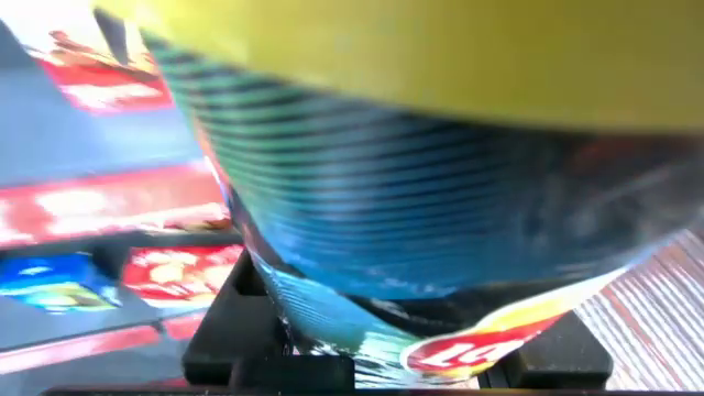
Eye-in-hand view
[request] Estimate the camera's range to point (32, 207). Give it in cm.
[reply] 25.5 centimeters
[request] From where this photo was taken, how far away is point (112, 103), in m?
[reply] 0.284 meters
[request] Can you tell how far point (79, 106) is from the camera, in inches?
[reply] 11.1 inches
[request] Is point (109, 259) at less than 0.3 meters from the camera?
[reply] Nope
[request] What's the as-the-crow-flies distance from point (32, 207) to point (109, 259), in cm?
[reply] 34.6 centimeters
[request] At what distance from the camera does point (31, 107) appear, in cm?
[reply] 28.5 centimeters
